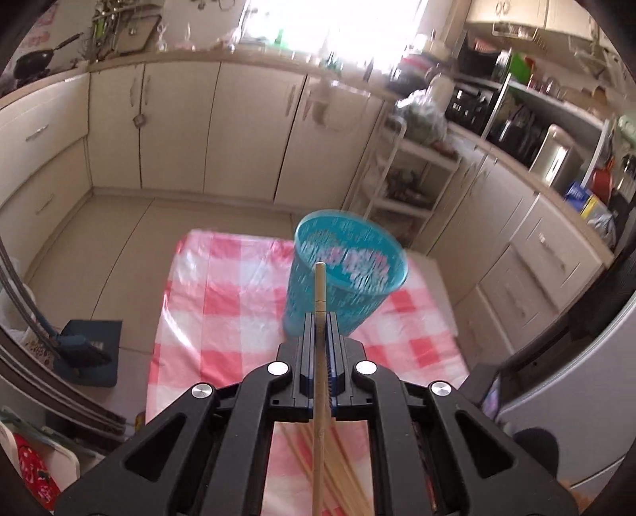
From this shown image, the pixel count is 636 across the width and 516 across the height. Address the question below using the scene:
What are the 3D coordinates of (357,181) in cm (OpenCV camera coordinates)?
(20.7, -38.6, 117.6)

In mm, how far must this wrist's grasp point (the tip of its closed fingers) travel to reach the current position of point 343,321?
144

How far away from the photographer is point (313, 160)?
1.104 meters

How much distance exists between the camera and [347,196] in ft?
4.141

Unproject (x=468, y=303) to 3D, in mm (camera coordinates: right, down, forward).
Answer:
(636, 188, 869)

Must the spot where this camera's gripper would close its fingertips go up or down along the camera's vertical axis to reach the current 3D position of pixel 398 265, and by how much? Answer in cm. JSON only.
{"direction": "up", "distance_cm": 2.6}

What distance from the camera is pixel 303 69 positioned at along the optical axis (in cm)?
79.5

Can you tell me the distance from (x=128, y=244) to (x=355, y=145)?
1.143 meters

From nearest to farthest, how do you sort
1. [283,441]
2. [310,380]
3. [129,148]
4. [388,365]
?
[310,380] → [283,441] → [388,365] → [129,148]

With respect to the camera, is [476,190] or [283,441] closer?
[283,441]

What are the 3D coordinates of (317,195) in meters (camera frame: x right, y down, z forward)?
(0.004, -0.327, 1.244)

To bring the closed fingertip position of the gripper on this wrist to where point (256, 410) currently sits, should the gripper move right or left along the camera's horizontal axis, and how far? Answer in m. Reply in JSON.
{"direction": "left", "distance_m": 0.017}

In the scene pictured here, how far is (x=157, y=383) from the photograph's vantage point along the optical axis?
0.725 ft

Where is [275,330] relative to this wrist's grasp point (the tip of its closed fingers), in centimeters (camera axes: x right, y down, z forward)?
(-5.9, 7.0, 20.9)

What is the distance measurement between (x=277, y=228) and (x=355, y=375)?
3.870ft

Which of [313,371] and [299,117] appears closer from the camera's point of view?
[313,371]

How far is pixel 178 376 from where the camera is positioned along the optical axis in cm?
24.1

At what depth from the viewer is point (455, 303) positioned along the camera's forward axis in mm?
940

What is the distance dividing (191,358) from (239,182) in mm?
1026

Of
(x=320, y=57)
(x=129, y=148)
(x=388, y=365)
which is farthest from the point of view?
(x=320, y=57)

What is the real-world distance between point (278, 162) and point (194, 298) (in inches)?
36.06

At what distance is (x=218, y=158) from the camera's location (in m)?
1.023

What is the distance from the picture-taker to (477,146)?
0.830 meters

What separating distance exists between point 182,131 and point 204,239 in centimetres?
82.0

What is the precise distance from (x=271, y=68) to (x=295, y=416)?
1104mm

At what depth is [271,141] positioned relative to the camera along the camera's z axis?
1.007 meters

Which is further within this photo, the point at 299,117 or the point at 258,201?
the point at 258,201
